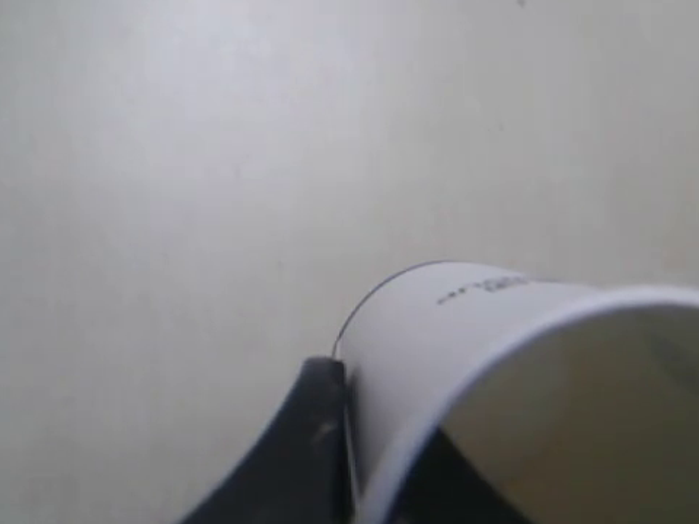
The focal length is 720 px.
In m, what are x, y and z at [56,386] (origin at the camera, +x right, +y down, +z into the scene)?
(-0.071, 0.030, 0.179)

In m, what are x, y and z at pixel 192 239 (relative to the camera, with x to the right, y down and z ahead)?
(-0.043, -0.006, 0.199)

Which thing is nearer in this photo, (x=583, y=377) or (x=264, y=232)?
(x=583, y=377)

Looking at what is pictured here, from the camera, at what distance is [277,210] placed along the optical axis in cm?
20.8

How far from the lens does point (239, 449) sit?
7.31 inches

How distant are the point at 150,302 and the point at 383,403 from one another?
10.8 cm

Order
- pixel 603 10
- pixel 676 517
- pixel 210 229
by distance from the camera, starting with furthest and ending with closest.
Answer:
pixel 603 10, pixel 210 229, pixel 676 517

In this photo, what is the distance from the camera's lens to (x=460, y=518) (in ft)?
0.242

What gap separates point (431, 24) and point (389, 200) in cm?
7.1

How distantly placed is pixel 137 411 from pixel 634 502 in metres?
0.115

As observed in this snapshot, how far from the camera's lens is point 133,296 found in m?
0.190

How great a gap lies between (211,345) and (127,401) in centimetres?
2.4

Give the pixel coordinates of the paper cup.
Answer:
(476, 336)

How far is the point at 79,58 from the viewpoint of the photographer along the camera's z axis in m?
0.206

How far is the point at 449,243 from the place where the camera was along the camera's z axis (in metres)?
0.220

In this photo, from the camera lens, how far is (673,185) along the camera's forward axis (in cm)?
25.1

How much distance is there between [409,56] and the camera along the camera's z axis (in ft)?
0.781

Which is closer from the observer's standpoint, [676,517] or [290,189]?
[676,517]
